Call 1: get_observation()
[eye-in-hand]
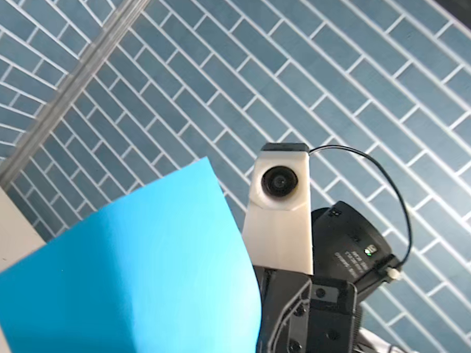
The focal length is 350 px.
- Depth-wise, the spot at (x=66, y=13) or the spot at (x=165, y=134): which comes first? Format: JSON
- {"answer": "spot at (x=66, y=13)"}
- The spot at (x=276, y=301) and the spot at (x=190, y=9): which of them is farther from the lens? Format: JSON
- {"answer": "spot at (x=190, y=9)"}
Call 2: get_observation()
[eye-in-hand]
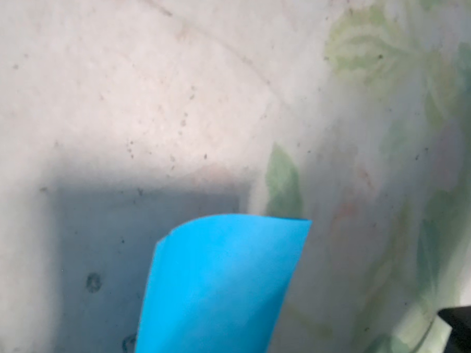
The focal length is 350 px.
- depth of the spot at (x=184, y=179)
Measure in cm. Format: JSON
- {"answer_cm": 9.3}
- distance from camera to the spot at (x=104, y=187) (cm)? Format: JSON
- {"answer_cm": 7.6}
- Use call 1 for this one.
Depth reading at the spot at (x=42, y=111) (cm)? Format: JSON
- {"answer_cm": 73.8}
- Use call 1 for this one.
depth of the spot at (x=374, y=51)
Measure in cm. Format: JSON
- {"answer_cm": 75.6}
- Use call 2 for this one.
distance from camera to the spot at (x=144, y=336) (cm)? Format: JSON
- {"answer_cm": 8.0}
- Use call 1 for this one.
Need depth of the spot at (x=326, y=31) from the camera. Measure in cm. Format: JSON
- {"answer_cm": 76.2}
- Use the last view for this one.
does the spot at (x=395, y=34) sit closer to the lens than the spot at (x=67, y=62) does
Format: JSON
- {"answer": false}
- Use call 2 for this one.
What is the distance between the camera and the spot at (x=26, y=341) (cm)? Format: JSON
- {"answer_cm": 6.4}
